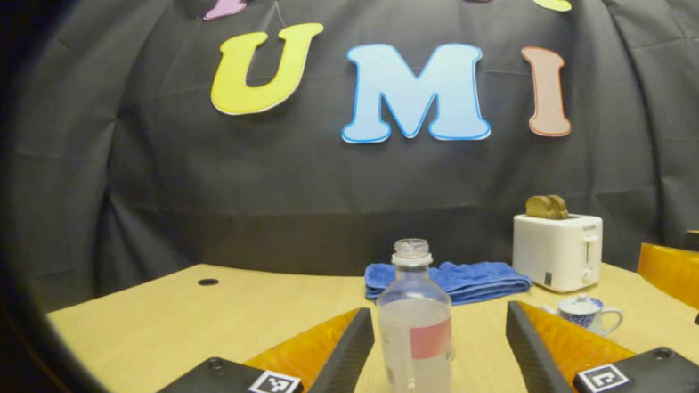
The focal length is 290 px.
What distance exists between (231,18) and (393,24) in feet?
2.043

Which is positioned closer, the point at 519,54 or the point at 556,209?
the point at 556,209

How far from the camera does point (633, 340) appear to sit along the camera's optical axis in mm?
177

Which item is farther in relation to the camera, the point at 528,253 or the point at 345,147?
the point at 345,147

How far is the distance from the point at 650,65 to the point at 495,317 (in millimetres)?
973

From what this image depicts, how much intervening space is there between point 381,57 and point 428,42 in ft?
0.477

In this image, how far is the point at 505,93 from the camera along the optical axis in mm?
617

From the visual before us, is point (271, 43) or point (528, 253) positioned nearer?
point (528, 253)

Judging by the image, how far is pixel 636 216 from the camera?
50.5 cm

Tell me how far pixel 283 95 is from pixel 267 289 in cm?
55.9

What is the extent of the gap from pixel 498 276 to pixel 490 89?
0.533 m

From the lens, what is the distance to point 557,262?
415 millimetres

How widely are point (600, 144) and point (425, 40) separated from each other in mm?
617

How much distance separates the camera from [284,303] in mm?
535

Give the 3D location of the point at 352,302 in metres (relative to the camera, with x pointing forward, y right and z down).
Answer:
(0.530, -0.005, 0.236)

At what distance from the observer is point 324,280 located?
68.7 centimetres

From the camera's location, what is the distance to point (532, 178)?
0.612 meters

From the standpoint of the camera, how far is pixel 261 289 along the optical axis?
622 millimetres

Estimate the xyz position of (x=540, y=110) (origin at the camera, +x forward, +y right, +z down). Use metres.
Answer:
(0.602, 0.497, -0.266)

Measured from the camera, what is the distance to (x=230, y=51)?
77.9cm

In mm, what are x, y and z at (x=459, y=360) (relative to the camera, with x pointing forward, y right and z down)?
(278, 117, 234)
